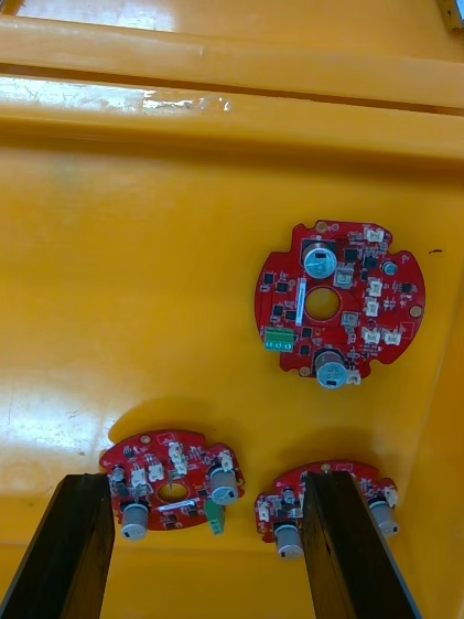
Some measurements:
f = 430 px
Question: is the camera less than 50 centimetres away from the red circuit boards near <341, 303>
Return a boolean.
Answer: true

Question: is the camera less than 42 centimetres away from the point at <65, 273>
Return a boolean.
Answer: true

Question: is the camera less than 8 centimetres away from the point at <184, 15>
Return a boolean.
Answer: false

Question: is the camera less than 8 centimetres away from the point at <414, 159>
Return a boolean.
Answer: false

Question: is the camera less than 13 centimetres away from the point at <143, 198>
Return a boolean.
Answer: false

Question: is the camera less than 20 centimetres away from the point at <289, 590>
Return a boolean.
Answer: false

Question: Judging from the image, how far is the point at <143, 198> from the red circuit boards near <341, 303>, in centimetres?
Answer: 12.1

